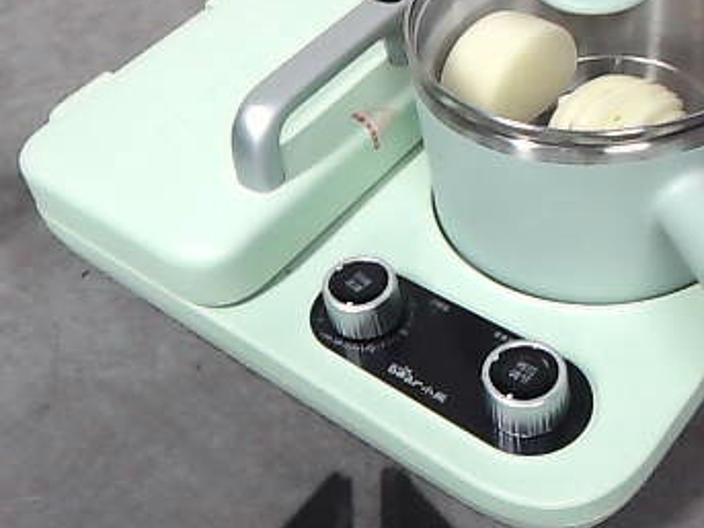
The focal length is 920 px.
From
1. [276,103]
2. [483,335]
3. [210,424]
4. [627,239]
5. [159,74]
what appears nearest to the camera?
[627,239]

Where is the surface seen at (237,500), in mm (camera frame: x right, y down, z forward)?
(-52, 108, 420)

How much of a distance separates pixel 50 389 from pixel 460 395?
0.232 meters

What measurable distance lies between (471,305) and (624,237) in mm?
76

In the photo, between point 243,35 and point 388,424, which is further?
point 243,35

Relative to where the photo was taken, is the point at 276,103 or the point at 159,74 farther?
the point at 159,74

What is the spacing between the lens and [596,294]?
0.387 metres

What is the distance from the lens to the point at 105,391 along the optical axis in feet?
1.566

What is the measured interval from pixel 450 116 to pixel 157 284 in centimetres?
17.1

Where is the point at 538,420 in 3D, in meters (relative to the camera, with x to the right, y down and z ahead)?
(0.070, 0.059, 0.347)

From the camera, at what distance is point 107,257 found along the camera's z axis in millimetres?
469

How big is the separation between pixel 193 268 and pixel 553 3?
0.188m

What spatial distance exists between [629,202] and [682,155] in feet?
0.084

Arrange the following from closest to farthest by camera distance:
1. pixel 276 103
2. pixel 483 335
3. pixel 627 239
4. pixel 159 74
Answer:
pixel 627 239
pixel 483 335
pixel 276 103
pixel 159 74

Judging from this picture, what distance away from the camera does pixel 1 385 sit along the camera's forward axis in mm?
493

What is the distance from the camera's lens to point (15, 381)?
1.621 ft

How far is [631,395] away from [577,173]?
9.1cm

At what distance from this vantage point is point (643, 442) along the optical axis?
1.134 ft

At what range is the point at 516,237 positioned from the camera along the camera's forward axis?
380 mm

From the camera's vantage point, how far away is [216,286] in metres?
0.418

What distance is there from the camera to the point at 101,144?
47.2 cm

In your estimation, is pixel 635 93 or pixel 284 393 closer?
pixel 635 93

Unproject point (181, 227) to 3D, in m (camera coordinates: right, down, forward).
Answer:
(-0.078, -0.017, 0.423)
